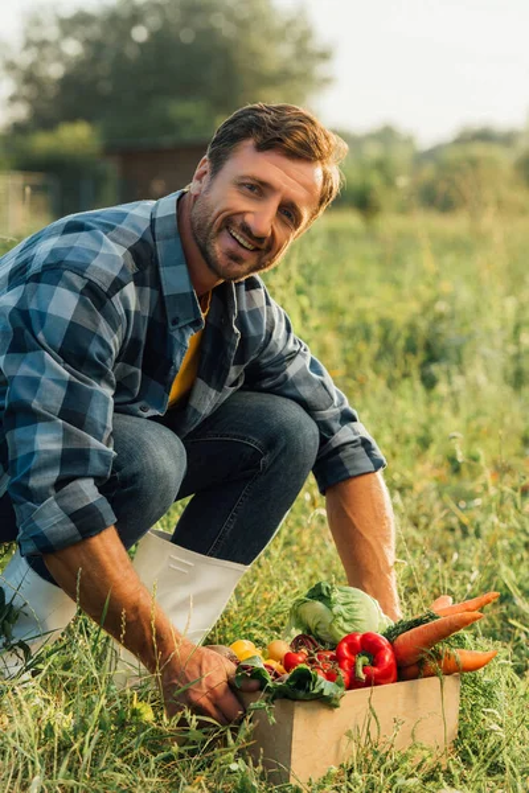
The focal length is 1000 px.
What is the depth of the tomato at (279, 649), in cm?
254.0
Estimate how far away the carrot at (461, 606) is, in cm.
250.2
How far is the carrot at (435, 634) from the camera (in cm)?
236.5
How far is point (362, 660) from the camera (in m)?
2.36
